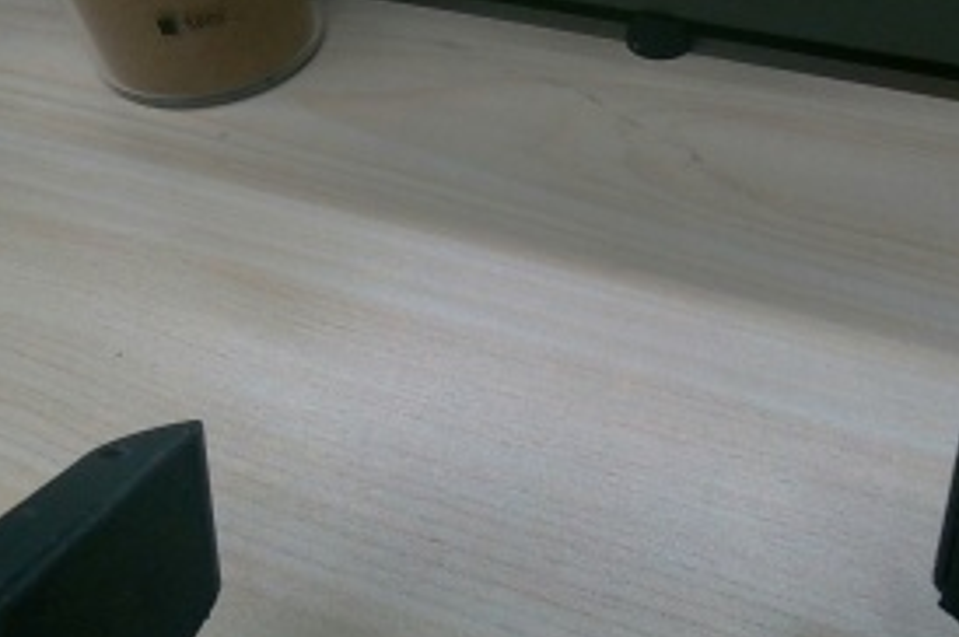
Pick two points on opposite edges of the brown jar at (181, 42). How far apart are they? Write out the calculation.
Real size: about 7.0 cm
Edges: (92, 42), (320, 42)
Size in pixels = 320 - 92 = 228 px
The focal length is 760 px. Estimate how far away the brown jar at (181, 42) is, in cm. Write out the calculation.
Distance from the camera = focal length * real size / size in pixels = 760 * 7.0 / 228 = 23.3 cm
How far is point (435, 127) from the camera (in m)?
0.236
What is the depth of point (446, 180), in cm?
22.1
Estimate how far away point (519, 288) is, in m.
0.194
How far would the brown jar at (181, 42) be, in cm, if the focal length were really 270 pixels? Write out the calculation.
Distance from the camera = focal length * real size / size in pixels = 270 * 7.0 / 228 = 8.3 cm
